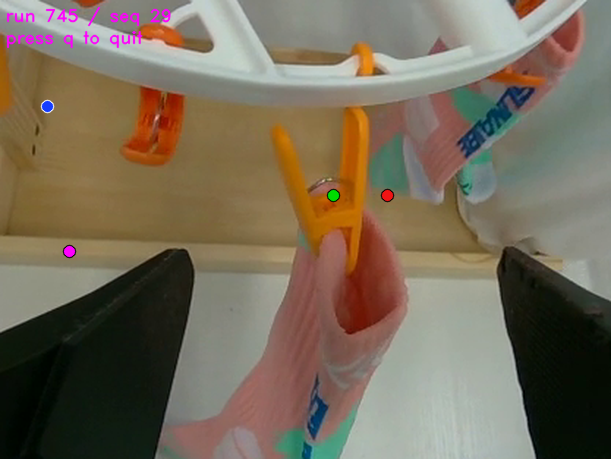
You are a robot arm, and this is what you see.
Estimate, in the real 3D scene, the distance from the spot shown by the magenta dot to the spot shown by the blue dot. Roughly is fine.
18 cm.
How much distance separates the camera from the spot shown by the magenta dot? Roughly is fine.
51 cm.
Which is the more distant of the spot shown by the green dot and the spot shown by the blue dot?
The spot shown by the blue dot.
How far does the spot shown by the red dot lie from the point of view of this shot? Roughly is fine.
63 cm.
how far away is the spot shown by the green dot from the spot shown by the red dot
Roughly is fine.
47 cm.
